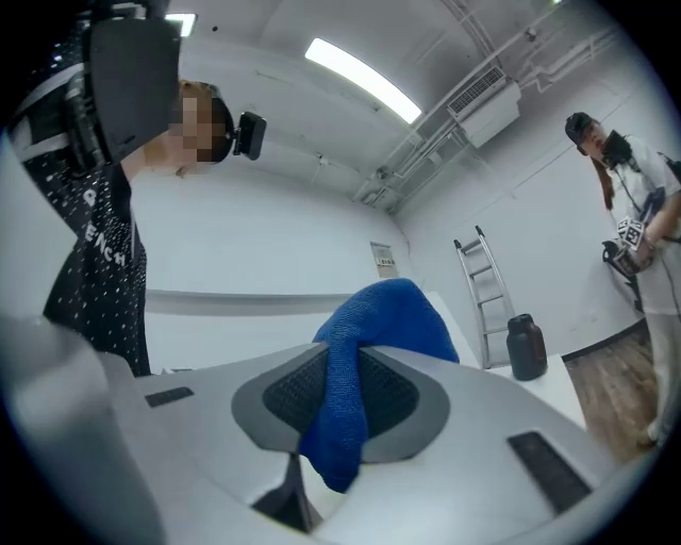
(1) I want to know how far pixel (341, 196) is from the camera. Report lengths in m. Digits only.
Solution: 2.46
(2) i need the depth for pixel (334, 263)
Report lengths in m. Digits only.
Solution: 1.83
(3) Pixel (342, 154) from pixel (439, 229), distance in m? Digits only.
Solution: 1.86
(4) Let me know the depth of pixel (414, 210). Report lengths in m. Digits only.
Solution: 2.70
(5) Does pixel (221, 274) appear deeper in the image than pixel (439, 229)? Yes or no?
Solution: No.
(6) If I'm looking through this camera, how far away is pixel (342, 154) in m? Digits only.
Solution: 2.03
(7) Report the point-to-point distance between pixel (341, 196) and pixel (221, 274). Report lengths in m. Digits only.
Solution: 2.01
